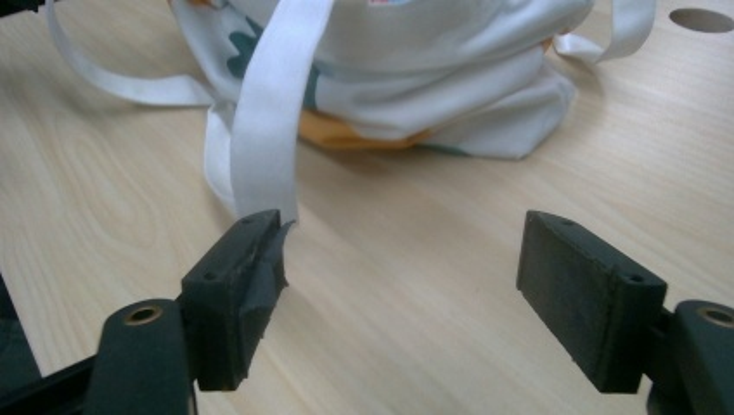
Prompt: Looking at this photo, what's the depth of the strap at (x=272, y=130)? Report lengths in centimetres. Use a full sentence.
Response: By my estimate, the strap at (x=272, y=130) is 12.4 cm from the camera.

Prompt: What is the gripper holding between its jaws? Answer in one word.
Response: Nothing

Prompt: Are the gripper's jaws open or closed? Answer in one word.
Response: Open

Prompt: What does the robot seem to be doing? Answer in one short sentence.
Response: It seems to be reaching toward a cloth bag on a table.

Prompt: I'd like to know which is nearer the camera: point (x=21, y=166) or point (x=407, y=220). Use a full sentence.
Response: Looking at point (x=21, y=166) and point (x=407, y=220), what sits nearer the lens is point (x=407, y=220).

Prompt: If I drew a straight line from point (x=350, y=35) to the strap at (x=272, y=130), how long would it be? Report lengths in centimetres. Use a full sentence.
Response: Measured in 3D, the distance from point (x=350, y=35) to the strap at (x=272, y=130) is 6.4 cm.

